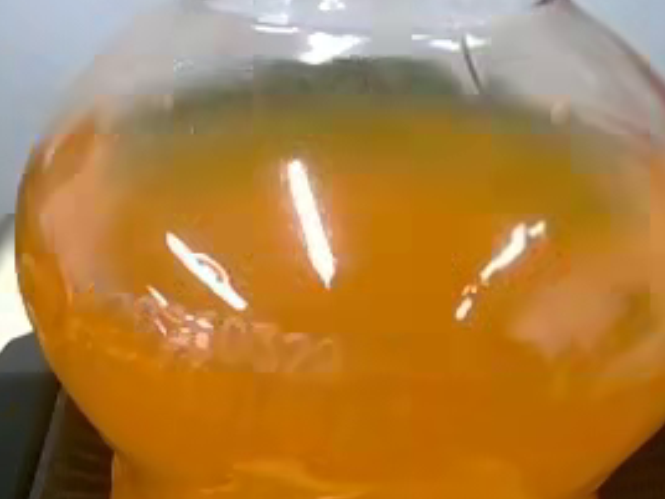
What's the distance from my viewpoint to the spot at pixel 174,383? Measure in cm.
The spot at pixel 174,383 sits about 6.6 cm away.
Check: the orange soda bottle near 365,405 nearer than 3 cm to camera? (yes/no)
no
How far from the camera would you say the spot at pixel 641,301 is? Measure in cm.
6.8 cm.
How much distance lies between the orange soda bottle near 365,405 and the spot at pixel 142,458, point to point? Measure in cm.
Just about 1.8 cm.
